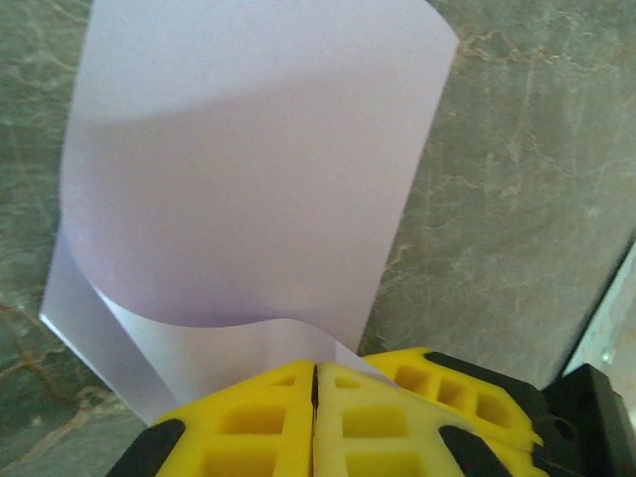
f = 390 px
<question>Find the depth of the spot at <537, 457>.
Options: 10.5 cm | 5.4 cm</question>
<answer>10.5 cm</answer>
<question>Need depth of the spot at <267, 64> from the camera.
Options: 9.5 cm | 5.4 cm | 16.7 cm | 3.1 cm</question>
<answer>9.5 cm</answer>
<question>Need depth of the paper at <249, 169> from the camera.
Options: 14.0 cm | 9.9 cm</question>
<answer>9.9 cm</answer>
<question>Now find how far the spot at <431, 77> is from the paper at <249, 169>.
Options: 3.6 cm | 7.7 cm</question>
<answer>7.7 cm</answer>
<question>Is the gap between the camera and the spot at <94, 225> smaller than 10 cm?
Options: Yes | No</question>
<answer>Yes</answer>
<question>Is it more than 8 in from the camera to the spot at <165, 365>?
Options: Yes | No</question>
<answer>No</answer>
